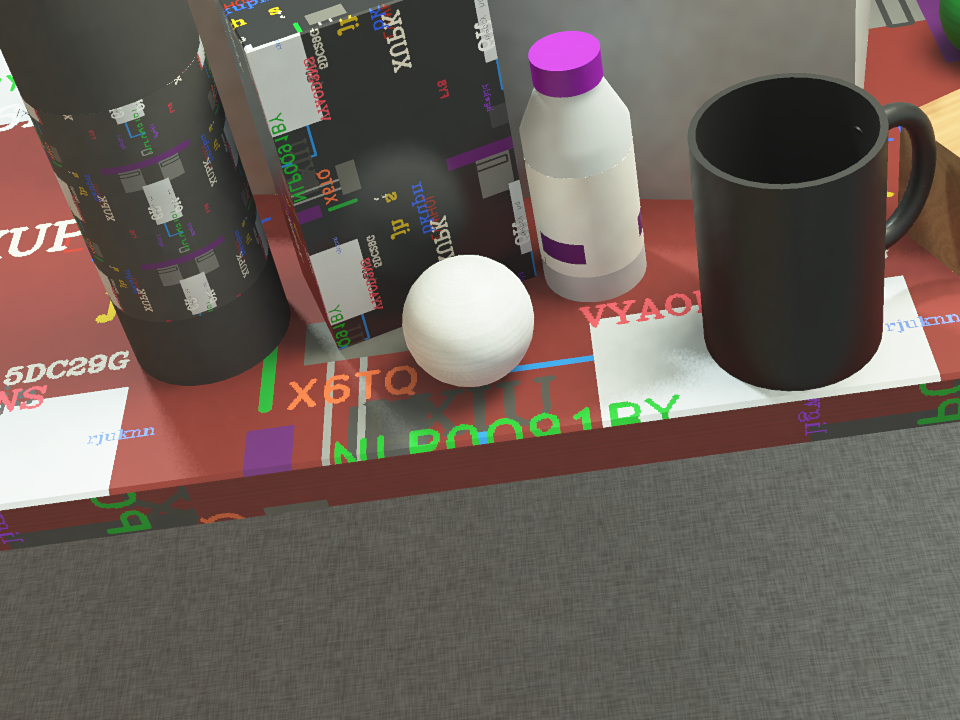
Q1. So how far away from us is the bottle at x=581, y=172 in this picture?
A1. The z-distance from the camera to the bottle at x=581, y=172 is 635 mm.

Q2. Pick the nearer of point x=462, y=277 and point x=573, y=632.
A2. Point x=462, y=277 and point x=573, y=632 differ in depth, and the closer of them is point x=462, y=277.

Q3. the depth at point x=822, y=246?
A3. In this image, the depth of point x=822, y=246 is roughly 572 mm.

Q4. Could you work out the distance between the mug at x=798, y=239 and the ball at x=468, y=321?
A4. A straight line from the mug at x=798, y=239 to the ball at x=468, y=321 would be 138 mm long.

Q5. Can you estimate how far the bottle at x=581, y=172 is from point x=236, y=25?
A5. Going straight from point x=236, y=25 to the bottle at x=581, y=172 covers 155 mm.

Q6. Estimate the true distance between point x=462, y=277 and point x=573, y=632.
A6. The vector from point x=462, y=277 to point x=573, y=632 has a length of 1016 mm.

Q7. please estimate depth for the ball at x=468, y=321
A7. Measured from the camera, the ball at x=468, y=321 is 618 mm away.

